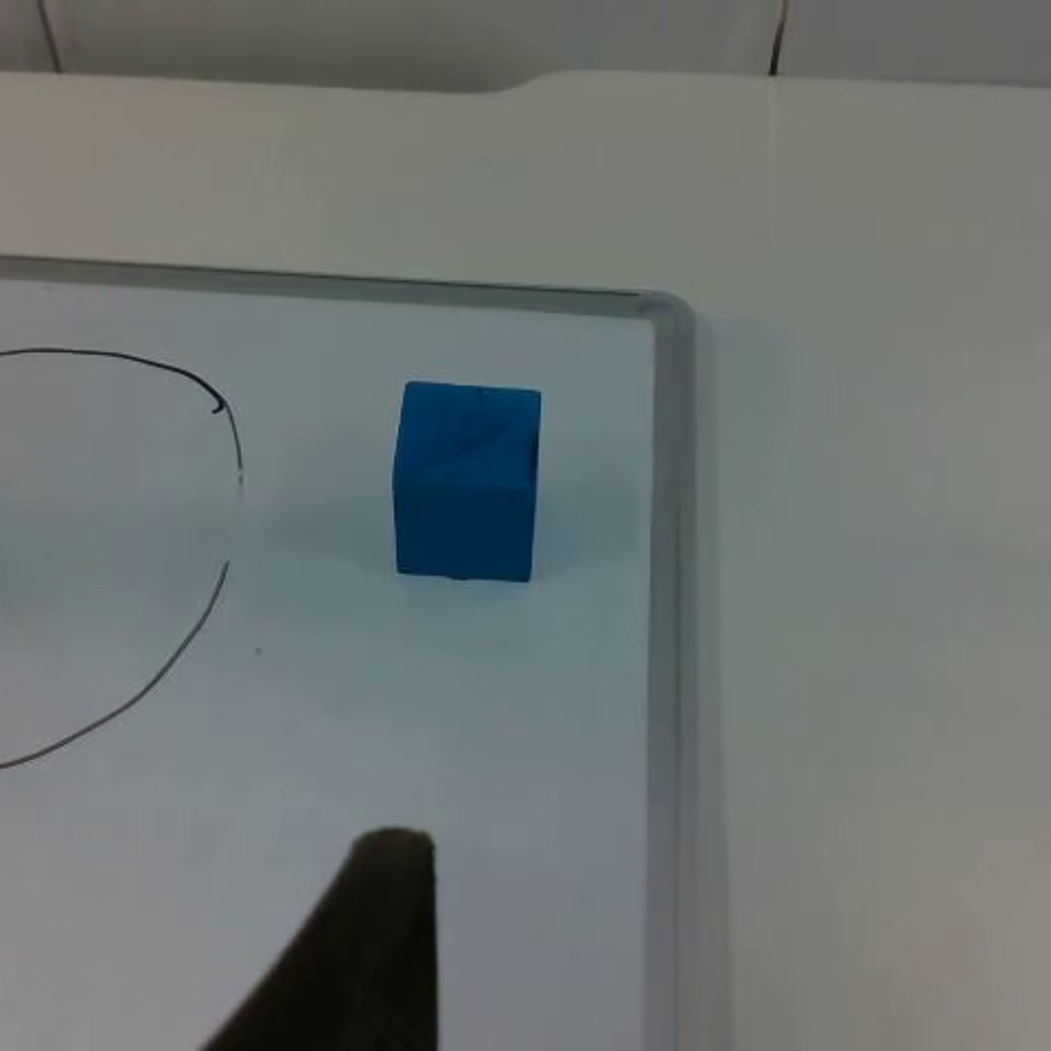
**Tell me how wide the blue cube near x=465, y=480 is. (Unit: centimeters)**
4.9 centimeters

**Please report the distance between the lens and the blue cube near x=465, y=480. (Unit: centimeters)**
44.3 centimeters

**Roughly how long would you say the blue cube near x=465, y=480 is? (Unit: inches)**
2.7 inches

